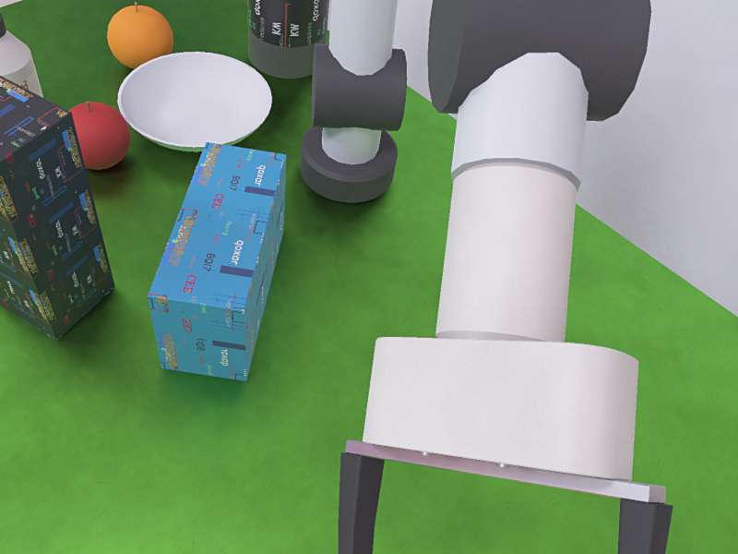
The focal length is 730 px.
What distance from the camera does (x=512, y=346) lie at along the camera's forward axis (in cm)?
26.9

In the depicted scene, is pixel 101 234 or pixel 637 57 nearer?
pixel 637 57

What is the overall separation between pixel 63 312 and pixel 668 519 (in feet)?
1.531

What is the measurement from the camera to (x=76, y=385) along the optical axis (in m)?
0.554

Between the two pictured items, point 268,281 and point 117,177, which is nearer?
point 268,281

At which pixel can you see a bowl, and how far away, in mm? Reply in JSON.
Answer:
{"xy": [195, 100], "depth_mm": 771}

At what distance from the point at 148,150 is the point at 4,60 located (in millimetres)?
146

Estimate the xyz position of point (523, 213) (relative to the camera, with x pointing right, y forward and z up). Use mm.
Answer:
(60, 285, 25)

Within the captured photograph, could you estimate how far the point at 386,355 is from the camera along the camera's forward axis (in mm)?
305

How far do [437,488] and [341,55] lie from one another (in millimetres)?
357

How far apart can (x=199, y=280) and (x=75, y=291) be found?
0.123 m

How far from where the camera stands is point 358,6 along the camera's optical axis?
23.12 inches

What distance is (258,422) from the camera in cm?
55.3

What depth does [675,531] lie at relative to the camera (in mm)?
536

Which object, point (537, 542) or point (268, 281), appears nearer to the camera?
point (537, 542)

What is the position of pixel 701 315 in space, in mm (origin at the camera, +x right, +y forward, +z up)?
(304, 670, -35)

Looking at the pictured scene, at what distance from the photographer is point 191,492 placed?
0.513m

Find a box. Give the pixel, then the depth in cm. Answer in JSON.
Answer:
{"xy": [220, 262], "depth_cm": 52.3}

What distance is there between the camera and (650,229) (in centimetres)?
112.9
